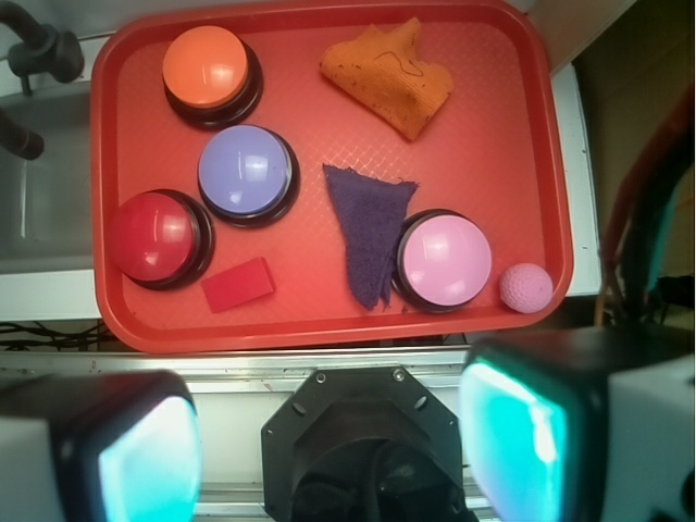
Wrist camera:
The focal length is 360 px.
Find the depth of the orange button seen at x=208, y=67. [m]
Maybe 0.286 metres.
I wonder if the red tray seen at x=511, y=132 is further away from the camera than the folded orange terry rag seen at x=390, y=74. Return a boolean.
true
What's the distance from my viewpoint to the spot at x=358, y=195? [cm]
It's about 30.5 centimetres away.
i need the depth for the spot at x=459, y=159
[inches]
Roughly 12.7 inches.
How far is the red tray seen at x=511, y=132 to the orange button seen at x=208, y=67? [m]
Looks like 0.274 metres.
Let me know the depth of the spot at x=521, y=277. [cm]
Around 30.1 centimetres.
